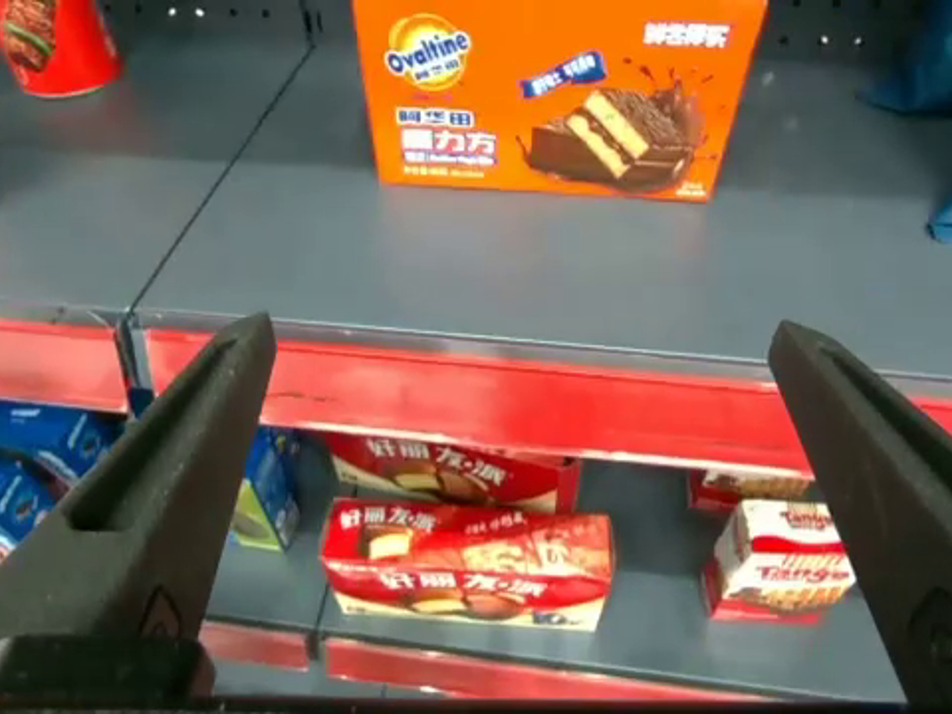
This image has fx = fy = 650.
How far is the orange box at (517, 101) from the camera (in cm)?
32.4
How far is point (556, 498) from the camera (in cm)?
58.1
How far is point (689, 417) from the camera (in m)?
0.278
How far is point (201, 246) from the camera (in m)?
0.323
